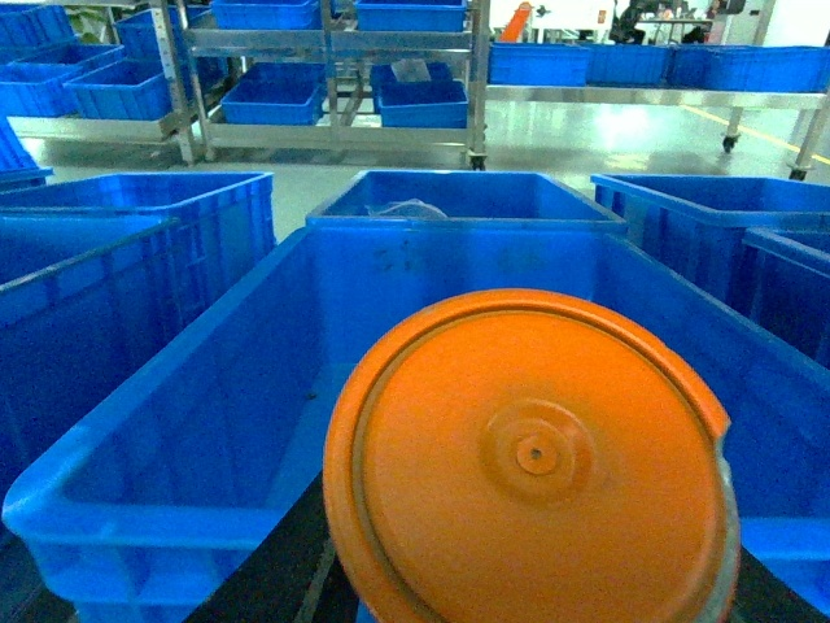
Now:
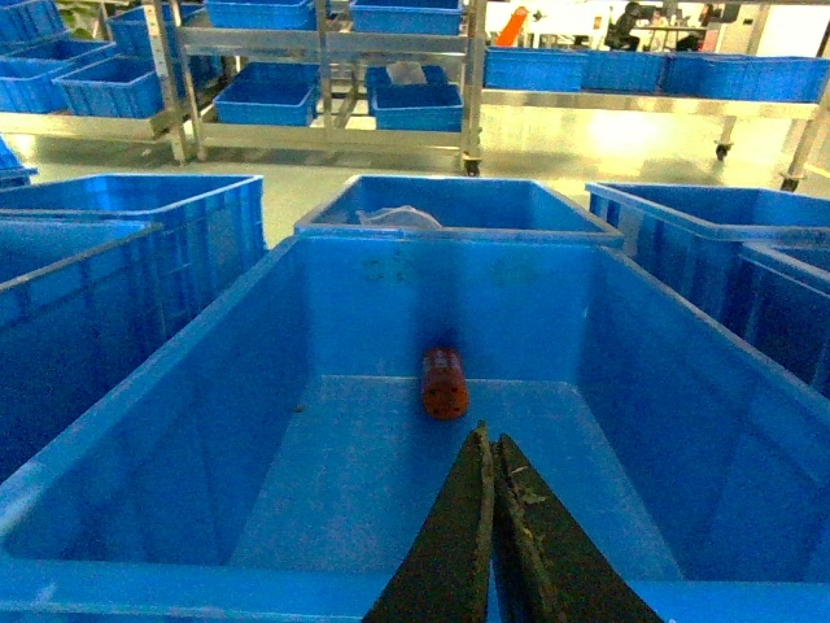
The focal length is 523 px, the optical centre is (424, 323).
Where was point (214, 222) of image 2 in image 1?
[226, 218]
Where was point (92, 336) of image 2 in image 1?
[114, 325]
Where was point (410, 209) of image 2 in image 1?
[417, 202]
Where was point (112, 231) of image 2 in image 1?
[130, 226]
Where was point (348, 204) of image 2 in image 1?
[356, 198]
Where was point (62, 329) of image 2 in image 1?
[87, 317]
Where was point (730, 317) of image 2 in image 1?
[736, 299]
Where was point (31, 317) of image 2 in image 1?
[58, 305]
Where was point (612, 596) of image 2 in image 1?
on the gripper
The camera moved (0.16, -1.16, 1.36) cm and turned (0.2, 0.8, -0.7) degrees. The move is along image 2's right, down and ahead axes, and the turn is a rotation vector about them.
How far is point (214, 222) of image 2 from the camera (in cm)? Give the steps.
Match in image 1: (226, 218)
Lens distortion: small
With the camera's turn undone = (226, 218) rotated by (-0.2, -0.8, 0.7) degrees = (219, 217)
Shift in x = 219 - 214 = 5 px, too small to triangulate
Depth by eye: about 75.7 cm
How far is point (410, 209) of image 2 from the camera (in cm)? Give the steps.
Match in image 1: (417, 202)
Lens distortion: small
With the camera's turn undone = (417, 202) rotated by (-0.2, -0.8, 0.7) degrees = (411, 204)
Shift in y = 204 - 209 = -5 px, too small to triangulate
Depth by eye: about 77.1 cm
